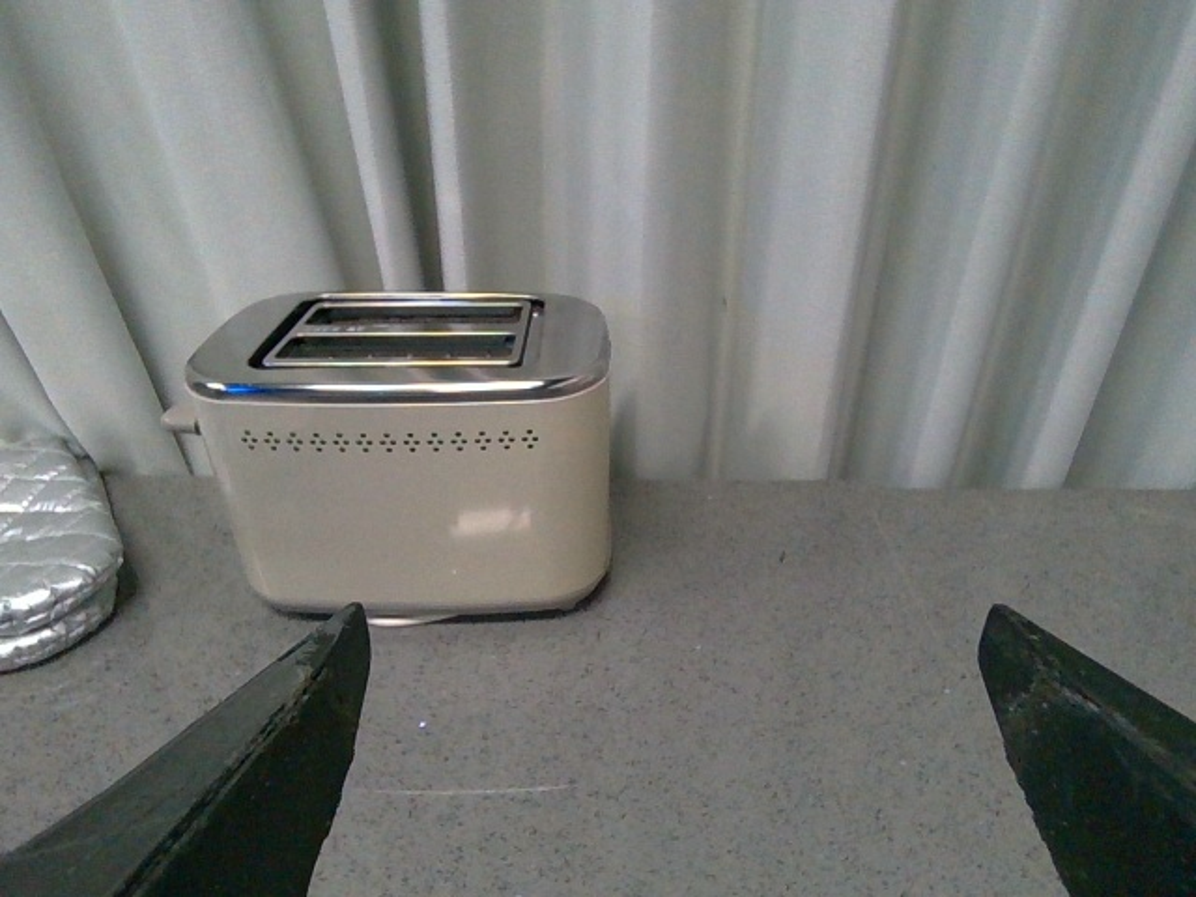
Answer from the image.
the toaster breadth:
234 millimetres.
farther target (the toaster, the pale curtain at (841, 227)):
The pale curtain.
